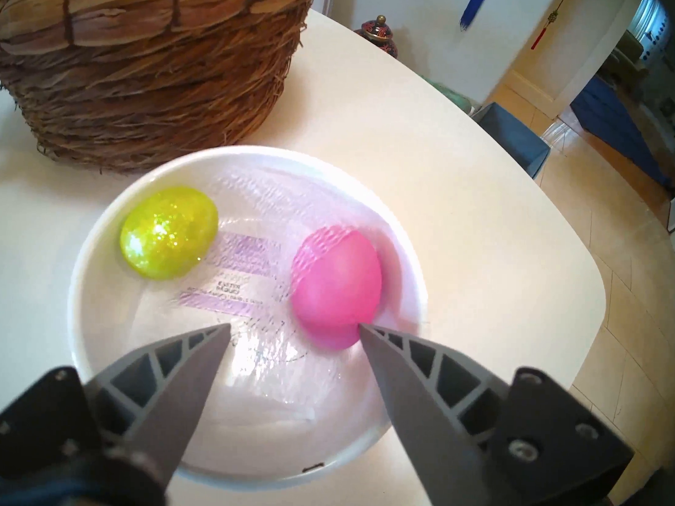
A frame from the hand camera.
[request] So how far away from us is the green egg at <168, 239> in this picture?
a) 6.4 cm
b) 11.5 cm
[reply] b
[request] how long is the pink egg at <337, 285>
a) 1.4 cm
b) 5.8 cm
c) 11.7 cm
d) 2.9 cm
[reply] b
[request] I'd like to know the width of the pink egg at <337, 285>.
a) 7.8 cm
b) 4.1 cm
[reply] b
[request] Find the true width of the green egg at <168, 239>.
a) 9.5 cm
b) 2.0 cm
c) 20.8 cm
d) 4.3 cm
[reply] d
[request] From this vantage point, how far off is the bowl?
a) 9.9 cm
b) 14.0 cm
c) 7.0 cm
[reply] a
